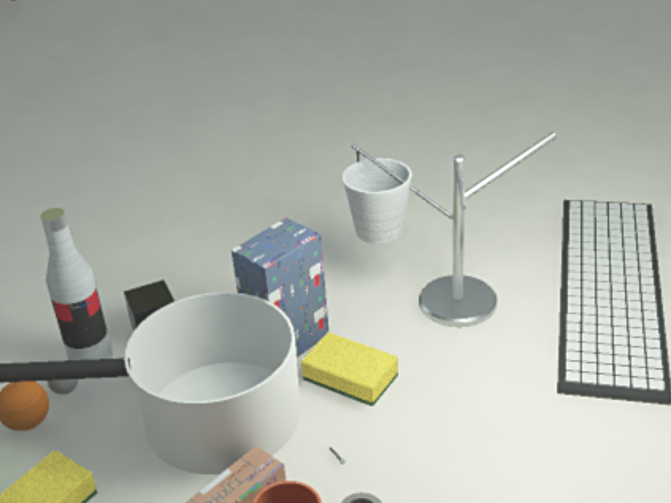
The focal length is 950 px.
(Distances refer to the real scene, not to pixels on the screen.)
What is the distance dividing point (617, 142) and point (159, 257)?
81.5 centimetres

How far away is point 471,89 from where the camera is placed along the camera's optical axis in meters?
1.888

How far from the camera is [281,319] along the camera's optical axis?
3.785 feet

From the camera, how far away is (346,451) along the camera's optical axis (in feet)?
3.647

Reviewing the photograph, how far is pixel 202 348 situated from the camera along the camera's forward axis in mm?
1228

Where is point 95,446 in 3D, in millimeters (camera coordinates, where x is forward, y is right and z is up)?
(1140, -291, -237)

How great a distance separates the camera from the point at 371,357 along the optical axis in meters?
1.196

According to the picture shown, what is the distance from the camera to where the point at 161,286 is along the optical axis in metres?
1.304

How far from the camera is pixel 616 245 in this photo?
54.77 inches

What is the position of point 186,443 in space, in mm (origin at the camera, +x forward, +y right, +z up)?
(1067, -169, -217)

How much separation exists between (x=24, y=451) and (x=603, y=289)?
2.571ft

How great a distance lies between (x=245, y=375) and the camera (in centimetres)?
122.5

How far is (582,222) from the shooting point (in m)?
1.444

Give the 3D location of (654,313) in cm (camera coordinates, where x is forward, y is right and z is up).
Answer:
(126.0, 41.3, -8.0)
